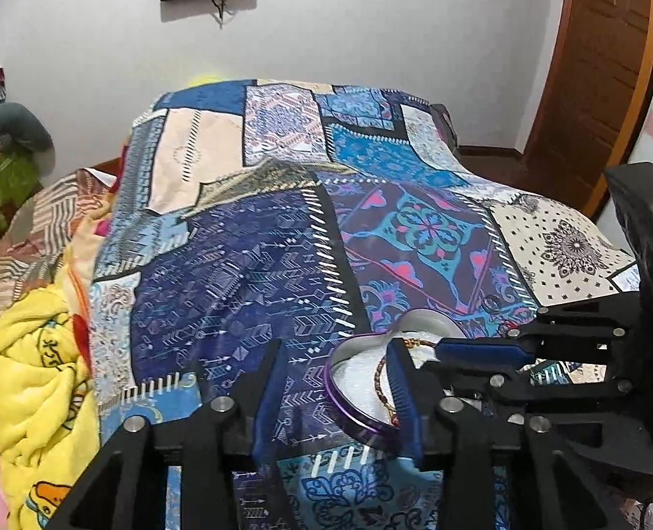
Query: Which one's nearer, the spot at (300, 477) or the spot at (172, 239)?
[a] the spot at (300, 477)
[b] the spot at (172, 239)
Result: [a] the spot at (300, 477)
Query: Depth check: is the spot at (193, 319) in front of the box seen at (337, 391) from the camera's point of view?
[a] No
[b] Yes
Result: [a] No
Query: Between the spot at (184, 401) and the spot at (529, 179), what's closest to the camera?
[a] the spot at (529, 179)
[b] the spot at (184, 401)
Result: [b] the spot at (184, 401)
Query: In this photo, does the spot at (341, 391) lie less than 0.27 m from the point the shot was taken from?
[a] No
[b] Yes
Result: [b] Yes
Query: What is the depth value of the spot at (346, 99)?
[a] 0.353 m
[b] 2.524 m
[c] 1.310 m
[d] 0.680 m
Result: [d] 0.680 m
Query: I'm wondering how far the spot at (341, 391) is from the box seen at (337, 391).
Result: 0.005 m
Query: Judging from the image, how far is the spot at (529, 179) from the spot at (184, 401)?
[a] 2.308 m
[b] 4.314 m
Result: [a] 2.308 m
